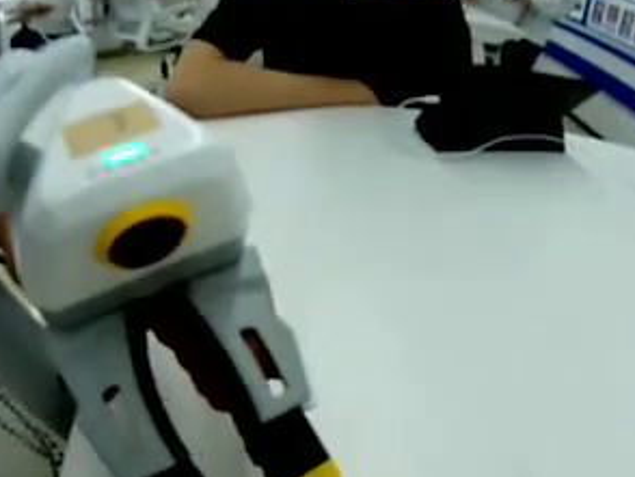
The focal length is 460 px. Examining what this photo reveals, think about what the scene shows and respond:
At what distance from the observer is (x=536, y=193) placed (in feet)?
1.547

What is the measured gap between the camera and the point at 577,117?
124.58 inches

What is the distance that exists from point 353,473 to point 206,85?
496 millimetres

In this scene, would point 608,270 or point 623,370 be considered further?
point 608,270

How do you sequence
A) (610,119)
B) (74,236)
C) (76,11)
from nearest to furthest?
(74,236), (610,119), (76,11)

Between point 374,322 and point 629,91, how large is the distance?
10.606 feet

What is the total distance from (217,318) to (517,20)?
8.146 ft

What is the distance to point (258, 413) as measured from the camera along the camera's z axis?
0.145m

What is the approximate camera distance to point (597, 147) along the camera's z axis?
63.0cm

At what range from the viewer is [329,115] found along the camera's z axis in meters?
0.602

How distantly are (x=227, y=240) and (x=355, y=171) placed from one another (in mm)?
340

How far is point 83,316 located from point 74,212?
1.81 inches

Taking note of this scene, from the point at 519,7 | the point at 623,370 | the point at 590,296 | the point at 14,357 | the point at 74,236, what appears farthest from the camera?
the point at 519,7

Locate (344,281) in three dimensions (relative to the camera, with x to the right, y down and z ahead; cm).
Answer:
(2.0, 3.1, 32.9)

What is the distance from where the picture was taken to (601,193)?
49.6cm

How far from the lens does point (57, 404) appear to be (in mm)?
226

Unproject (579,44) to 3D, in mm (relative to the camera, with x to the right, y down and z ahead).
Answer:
(2109, -1653, 3019)

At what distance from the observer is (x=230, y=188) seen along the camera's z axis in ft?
0.427

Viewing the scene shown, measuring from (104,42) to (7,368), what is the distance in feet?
14.450

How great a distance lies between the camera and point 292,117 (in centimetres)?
58.5

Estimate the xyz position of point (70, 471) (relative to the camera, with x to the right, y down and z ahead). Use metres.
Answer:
(-0.133, 0.120, 0.192)

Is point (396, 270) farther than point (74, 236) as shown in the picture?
Yes

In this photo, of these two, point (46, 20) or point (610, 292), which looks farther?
point (46, 20)
